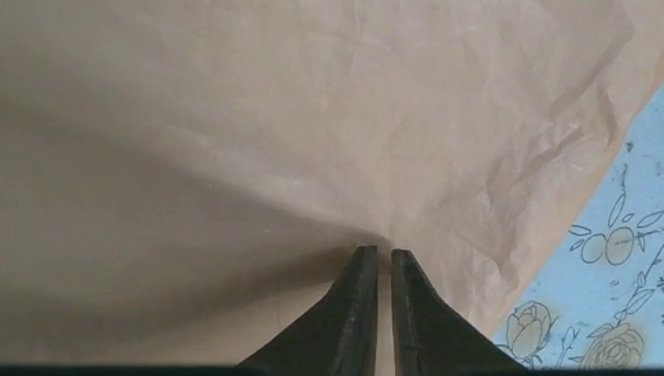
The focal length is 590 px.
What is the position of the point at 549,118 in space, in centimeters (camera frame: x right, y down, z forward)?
(5.8, -1.8, 15.1)

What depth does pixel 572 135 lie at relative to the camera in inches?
6.12

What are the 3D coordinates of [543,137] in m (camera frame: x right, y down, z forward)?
(0.057, -0.013, 0.152)

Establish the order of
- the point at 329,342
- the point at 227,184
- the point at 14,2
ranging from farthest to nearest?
1. the point at 227,184
2. the point at 14,2
3. the point at 329,342

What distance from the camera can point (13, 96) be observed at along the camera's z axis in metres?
0.12

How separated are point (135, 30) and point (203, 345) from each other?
73 millimetres

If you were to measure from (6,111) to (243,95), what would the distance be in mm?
44

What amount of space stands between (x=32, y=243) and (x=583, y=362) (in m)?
0.16

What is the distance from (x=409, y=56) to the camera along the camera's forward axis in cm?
13.6

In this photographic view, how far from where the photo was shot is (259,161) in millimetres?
133

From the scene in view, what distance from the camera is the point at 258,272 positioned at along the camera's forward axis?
14.2 cm

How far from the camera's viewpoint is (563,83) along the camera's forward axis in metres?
0.15

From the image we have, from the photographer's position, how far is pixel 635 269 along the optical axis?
0.18 m

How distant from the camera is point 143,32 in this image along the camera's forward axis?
4.69 inches

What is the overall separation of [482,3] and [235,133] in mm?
65

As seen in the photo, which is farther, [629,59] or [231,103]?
[629,59]

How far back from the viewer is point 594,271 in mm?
175

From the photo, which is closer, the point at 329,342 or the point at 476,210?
the point at 329,342

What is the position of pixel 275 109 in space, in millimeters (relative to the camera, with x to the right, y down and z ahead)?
(-12, -17, 130)

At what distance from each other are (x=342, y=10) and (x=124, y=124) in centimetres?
5.1

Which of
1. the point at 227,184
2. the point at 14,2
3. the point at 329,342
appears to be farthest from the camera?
the point at 227,184
